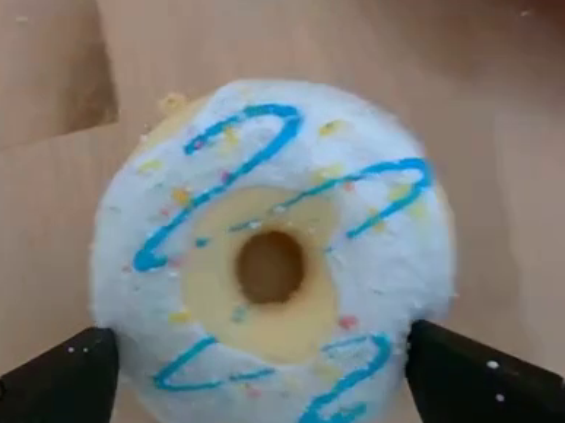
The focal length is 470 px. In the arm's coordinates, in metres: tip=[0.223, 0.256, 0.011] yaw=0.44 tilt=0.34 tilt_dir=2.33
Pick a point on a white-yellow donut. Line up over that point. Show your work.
White-yellow donut: pixel (275, 277)
Where the gripper would land: (262, 337)
Offset right in the image: about 0.003 m
Offset up in the image: about 0.013 m
Image right, in the arm's axes = (cos(yaw), sin(yaw)) = (cos(0.44), sin(0.44)) = (0.905, 0.426)
Image up, in the arm's axes = (-sin(yaw), cos(yaw)) = (-0.426, 0.905)
Move = offset right * image right + offset up * image up = 0.003 * (0.905, 0.426) + 0.013 * (-0.426, 0.905) = (-0.003, 0.013) m
Target = tip + move = (0.223, 0.256) + (-0.003, 0.013) = (0.220, 0.269) m
Distance to move = sqrt((-0.003)^2 + 0.013^2) = 0.013 m
Lined up before moving (within 0.02 m)? 0.013 < 0.02, so yes
